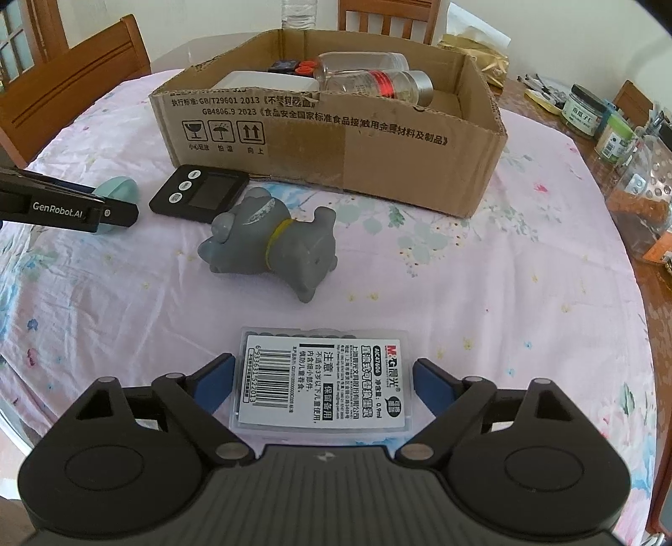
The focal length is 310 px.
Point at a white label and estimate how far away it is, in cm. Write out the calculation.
Location: (297, 381)
Opposite edges: (242, 380), (403, 385)
Size in the image = sqrt((403 - 242)**2 + (385 - 380)**2) = 161 px
Physical size ~ 7.7 cm
Distance = focal length * physical size / size in the image = 310 * 7.7 / 161 = 14.8 cm
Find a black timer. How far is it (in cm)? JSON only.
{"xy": [197, 194], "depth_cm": 21.1}
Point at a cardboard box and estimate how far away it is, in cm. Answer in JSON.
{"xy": [432, 158], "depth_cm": 17.3}
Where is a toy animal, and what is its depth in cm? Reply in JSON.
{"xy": [255, 237], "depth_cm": 15.5}
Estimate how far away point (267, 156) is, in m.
0.207
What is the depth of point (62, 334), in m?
0.155
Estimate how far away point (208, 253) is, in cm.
16.6
